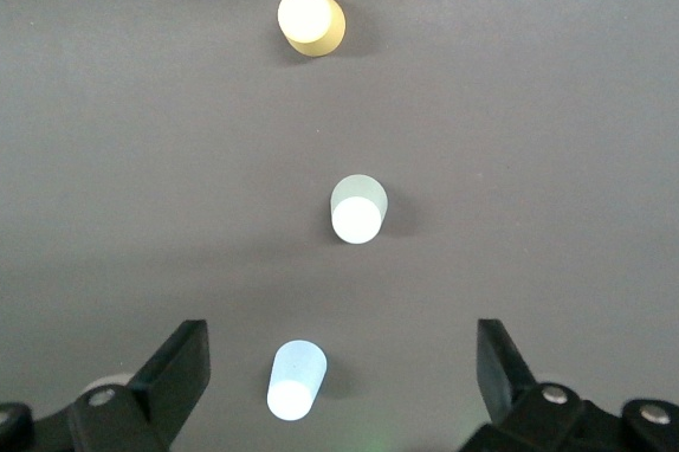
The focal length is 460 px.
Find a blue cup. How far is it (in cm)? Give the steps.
Pixel: (297, 379)
Edge pixels: (282, 419), (308, 341)
Apparent span = sqrt((308 - 282)^2 + (419 - 341)^2) = 82 px
Physical span: about 10.6 cm
Depth = focal length * physical span / apparent span = 460 * 10.6 / 82 = 59.5 cm
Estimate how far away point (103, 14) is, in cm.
57.0
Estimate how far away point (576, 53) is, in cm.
56.6
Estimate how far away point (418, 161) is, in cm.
59.6
